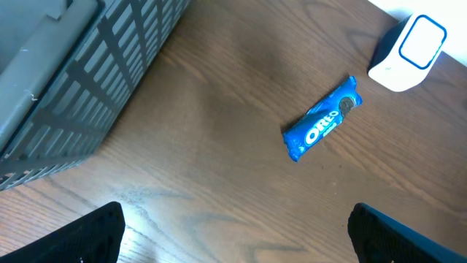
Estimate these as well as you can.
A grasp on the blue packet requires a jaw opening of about two inches.
